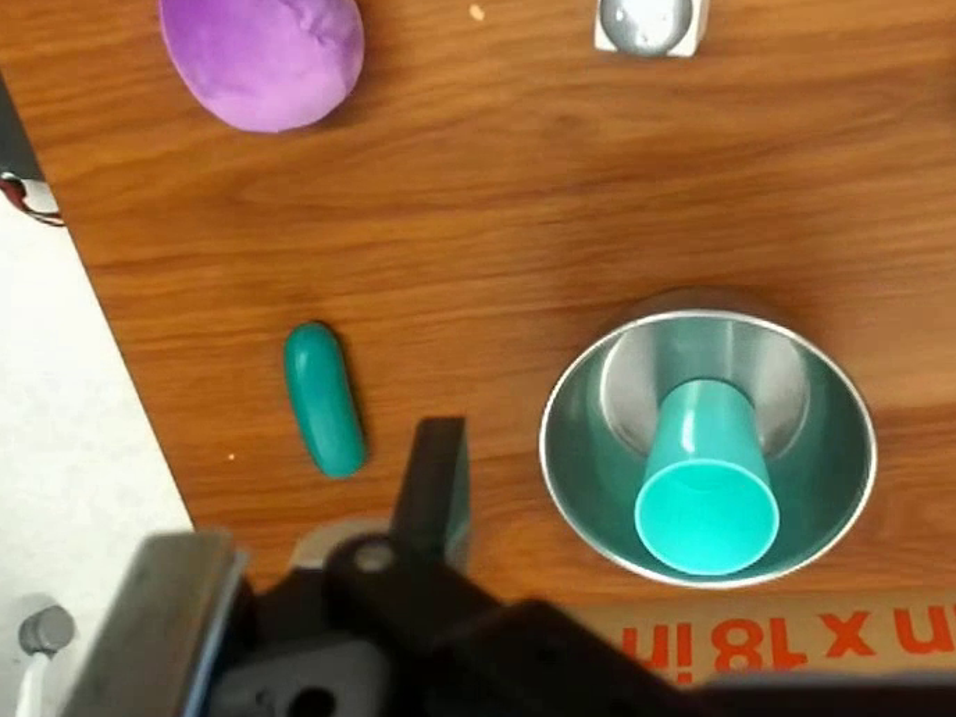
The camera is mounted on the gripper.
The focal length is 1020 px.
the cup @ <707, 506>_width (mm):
46
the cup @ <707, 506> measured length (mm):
76
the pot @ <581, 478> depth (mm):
399
